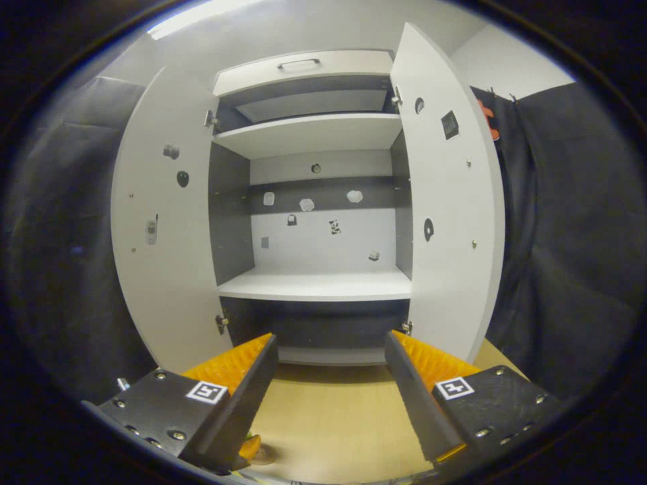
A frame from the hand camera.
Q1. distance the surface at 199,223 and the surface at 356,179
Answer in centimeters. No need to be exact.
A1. 49 cm

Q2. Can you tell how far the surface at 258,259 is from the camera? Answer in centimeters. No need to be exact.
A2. 75 cm

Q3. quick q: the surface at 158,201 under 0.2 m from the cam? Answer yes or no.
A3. no

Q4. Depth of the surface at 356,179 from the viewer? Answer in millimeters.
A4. 663 mm

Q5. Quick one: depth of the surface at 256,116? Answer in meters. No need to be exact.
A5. 0.62 m

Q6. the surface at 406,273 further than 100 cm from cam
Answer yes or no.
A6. no

